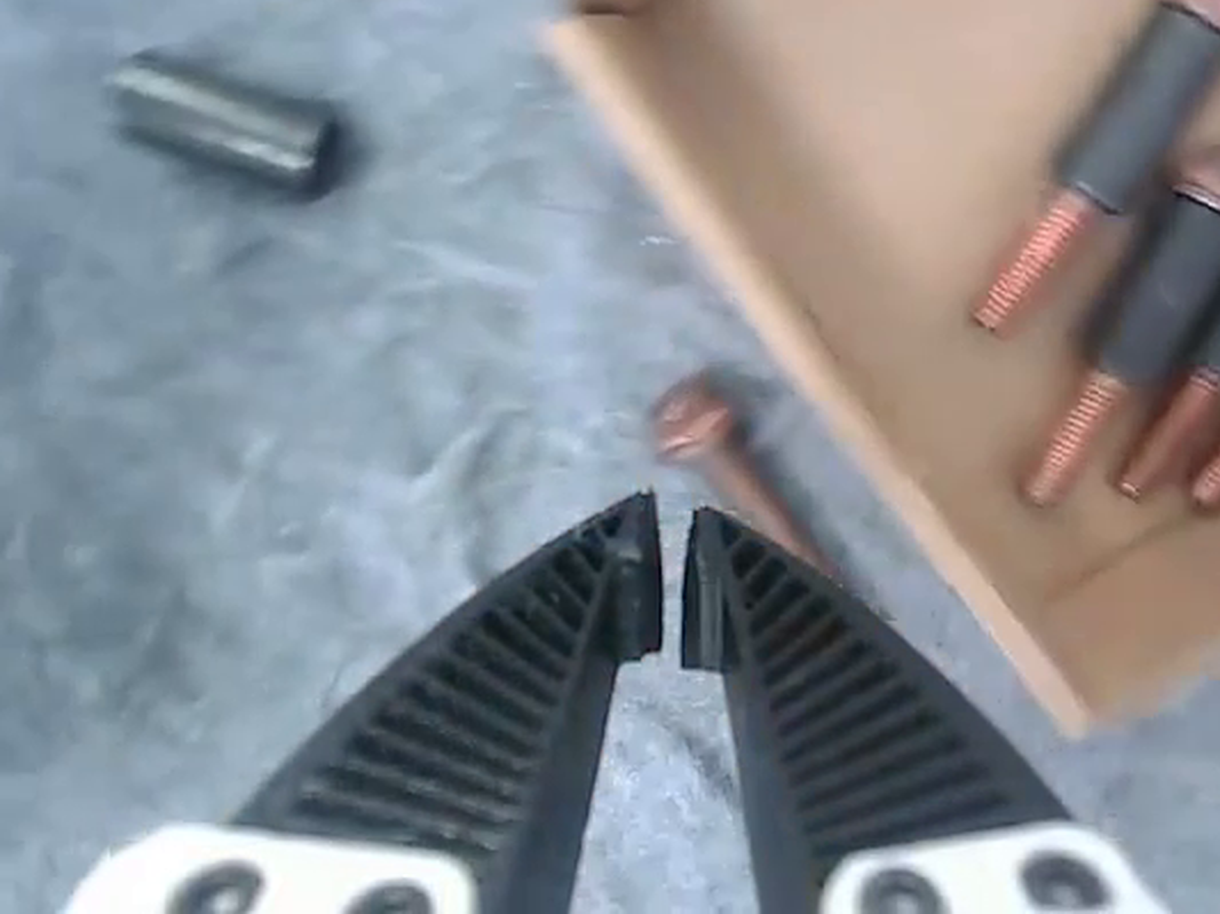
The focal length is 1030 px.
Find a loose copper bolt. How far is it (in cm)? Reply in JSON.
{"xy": [703, 440], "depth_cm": 21.3}
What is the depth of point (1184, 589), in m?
0.21
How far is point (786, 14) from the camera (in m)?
0.20
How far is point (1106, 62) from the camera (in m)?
0.20
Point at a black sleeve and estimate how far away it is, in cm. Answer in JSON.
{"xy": [230, 124], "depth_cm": 20.0}
